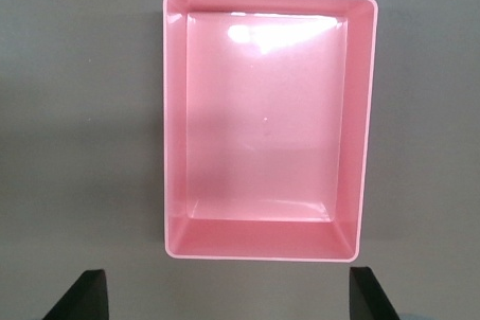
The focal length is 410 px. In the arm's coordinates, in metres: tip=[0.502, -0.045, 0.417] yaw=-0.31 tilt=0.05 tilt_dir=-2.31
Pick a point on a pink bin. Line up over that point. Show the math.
Pink bin: at (268, 71)
Spot straight below the gripper: (251, 120)
Gap right in the picture ~ 0.025 m
Gap up in the picture ~ 0.068 m
Picture right, in the arm's axes = (cos(yaw), sin(yaw)) = (cos(-0.31), sin(-0.31)) = (0.952, -0.305)
Picture up, in the arm's axes = (-sin(yaw), cos(yaw)) = (0.305, 0.952)
Move = gap right * picture right + gap up * picture up = 0.025 * (0.952, -0.305) + 0.068 * (0.305, 0.952) = (0.045, 0.057) m
New position = tip + move = (0.502, -0.045) + (0.045, 0.057) = (0.547, 0.012) m
Length of the move = sqrt(0.045**2 + 0.057**2) = 0.073 m
Lined up before moving (within 0.02 m)? 0.073 >= 0.02, so no
